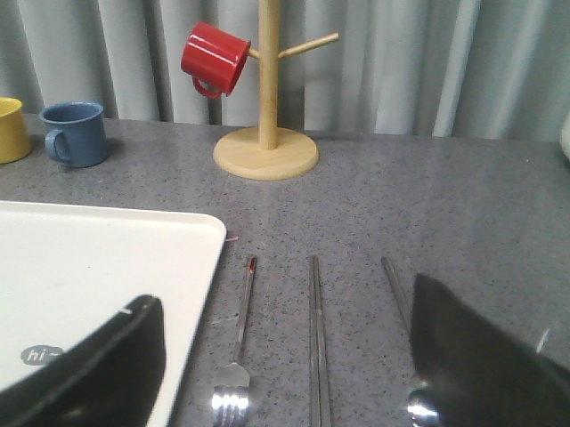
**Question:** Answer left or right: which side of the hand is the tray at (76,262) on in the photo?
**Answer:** left

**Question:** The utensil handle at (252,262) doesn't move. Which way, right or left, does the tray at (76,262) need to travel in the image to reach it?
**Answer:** right

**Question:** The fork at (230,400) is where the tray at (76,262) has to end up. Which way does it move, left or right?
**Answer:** right

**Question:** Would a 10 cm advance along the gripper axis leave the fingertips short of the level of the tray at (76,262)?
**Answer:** Yes

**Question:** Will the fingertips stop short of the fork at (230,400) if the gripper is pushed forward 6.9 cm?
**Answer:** Yes

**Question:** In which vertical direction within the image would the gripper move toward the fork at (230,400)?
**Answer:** down

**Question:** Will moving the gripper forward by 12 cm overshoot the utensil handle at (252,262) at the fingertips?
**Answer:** No

